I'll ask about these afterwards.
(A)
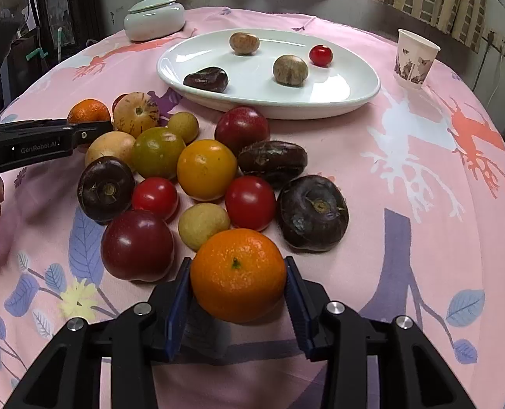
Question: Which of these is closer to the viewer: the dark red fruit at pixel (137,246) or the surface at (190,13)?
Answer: the dark red fruit at pixel (137,246)

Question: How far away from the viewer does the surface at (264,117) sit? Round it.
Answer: around 16 cm

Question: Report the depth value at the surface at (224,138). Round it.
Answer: around 16 cm

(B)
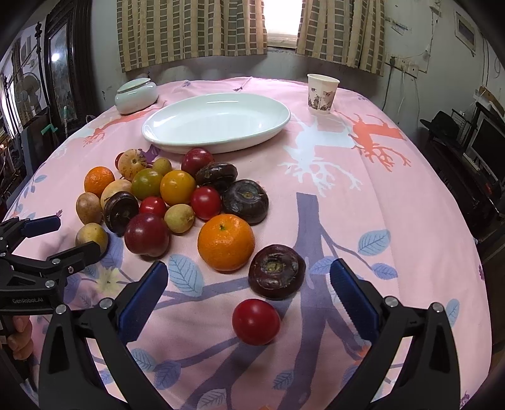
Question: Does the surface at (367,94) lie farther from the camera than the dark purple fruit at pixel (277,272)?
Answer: yes

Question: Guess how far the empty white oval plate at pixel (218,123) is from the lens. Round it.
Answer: around 33 cm

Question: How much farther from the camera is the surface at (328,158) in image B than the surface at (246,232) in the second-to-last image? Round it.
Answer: 15 cm

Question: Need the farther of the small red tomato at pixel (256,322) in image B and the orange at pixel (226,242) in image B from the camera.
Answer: the orange

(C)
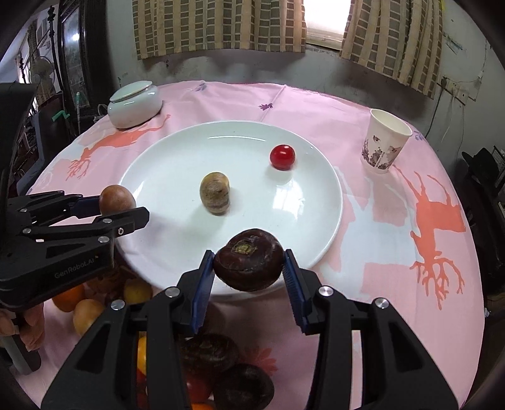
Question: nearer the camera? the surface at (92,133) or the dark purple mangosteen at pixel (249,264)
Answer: the dark purple mangosteen at pixel (249,264)

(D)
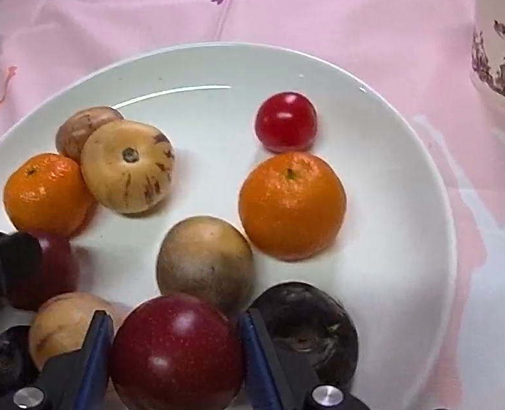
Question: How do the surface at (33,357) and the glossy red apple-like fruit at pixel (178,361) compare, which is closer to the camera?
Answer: the glossy red apple-like fruit at pixel (178,361)

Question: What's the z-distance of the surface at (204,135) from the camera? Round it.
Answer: around 22 cm

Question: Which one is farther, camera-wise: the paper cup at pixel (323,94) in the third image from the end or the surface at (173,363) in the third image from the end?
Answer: the paper cup at pixel (323,94) in the third image from the end

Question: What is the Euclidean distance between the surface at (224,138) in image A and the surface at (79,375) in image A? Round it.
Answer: around 15 cm

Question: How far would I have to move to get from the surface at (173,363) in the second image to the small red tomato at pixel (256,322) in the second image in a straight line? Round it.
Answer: around 7 cm

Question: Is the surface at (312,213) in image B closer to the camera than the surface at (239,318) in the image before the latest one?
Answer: no

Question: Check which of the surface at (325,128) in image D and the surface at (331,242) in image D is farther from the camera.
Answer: the surface at (325,128) in image D

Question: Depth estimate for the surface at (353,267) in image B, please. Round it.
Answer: around 15 cm

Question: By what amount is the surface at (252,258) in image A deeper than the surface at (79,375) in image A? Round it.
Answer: around 6 cm

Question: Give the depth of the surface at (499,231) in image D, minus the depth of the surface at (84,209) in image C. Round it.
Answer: 4 cm

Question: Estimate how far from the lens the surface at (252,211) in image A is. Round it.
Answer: around 13 cm

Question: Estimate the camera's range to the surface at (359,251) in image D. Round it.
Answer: around 17 cm

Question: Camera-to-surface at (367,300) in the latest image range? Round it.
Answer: around 16 cm

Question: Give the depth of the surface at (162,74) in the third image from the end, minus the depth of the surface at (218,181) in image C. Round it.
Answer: 75 cm

